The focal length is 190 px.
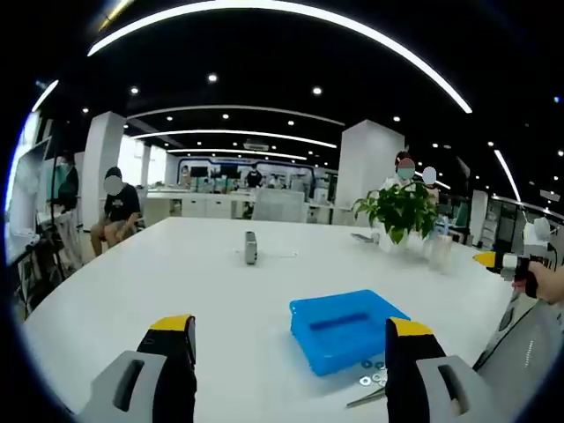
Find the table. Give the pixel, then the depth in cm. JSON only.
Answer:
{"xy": [221, 292], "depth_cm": 35.7}

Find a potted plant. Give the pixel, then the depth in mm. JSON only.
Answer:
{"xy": [401, 212], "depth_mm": 631}

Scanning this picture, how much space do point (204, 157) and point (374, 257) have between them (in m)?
5.667

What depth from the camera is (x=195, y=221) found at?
0.943 meters

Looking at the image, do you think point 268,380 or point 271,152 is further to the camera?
point 271,152

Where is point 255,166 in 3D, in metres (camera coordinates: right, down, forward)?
(-1.024, -1.725, 4.900)

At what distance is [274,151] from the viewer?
493.6 cm

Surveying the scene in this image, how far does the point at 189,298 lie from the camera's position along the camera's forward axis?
12.17 inches

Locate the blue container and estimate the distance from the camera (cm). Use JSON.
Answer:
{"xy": [345, 329], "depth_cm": 27.9}

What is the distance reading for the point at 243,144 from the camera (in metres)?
4.875

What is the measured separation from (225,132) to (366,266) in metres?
5.046

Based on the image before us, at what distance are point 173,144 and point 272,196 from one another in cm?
520.0

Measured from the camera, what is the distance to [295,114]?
10.911 feet

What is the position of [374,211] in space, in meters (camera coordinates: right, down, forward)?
(0.359, -0.075, 0.758)

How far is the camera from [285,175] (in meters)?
4.937

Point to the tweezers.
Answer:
(366,399)

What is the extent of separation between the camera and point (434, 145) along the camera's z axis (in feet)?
9.882

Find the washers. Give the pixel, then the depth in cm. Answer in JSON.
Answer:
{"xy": [374, 378], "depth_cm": 17.1}

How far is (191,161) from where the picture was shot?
4.906 meters

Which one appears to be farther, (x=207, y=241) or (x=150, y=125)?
(x=150, y=125)

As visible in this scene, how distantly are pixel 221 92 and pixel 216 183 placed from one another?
270.8 centimetres

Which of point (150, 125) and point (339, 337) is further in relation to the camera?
point (150, 125)
